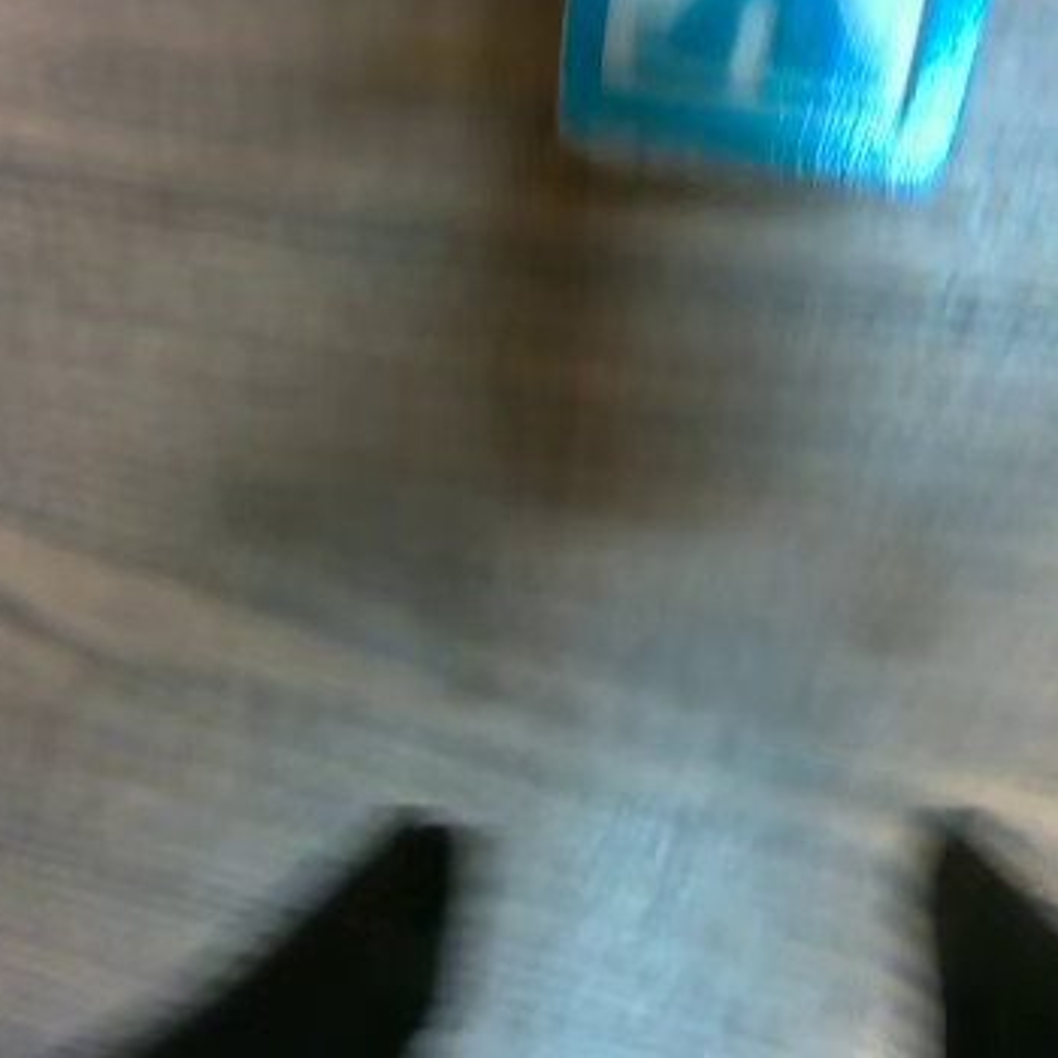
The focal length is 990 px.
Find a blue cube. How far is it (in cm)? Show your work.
Position in the image: (754, 71)
Edge pixels: (563, 80), (971, 80)
Size in the image = 971 - 563 = 408 px
Actual size ≈ 3.0 cm
Distance from the camera = focal length · actual size / size in the image = 990 · 3.0 / 408 = 7.3 cm
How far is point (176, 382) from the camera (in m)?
0.110
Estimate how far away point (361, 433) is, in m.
0.111
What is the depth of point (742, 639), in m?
0.117
